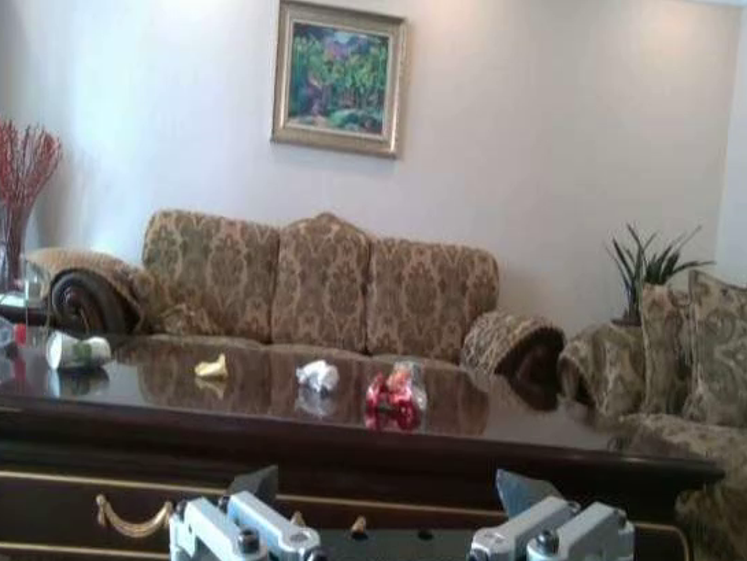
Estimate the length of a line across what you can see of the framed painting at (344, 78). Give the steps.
True size ≈ 78.8 cm
Edges: (275, 74), (401, 82)
Size in pixels = √((401 - 275)² + (82 - 74)²) = 126 px
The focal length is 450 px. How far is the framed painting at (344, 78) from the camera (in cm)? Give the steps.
Distance = focal length · true size / size in pixels = 450 · 78.8 / 126 = 281.4 cm
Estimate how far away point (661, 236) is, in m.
2.930
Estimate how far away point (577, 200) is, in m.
2.898
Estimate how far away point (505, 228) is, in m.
2.879
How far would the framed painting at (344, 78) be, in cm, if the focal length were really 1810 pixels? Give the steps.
Distance = focal length · true size / size in pixels = 1810 · 78.8 / 126 = 1132.0 cm
